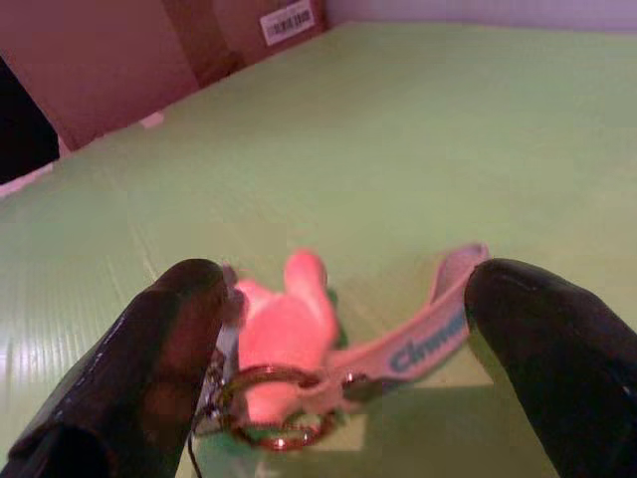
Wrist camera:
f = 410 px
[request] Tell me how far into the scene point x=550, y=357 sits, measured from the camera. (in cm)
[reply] 7.0 cm
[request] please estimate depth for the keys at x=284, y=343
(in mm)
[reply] 102 mm
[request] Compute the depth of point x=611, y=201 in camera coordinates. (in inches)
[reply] 5.8 in
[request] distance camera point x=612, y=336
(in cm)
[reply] 6.2 cm
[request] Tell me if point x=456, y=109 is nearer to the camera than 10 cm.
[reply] no
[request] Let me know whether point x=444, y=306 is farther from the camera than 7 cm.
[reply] yes
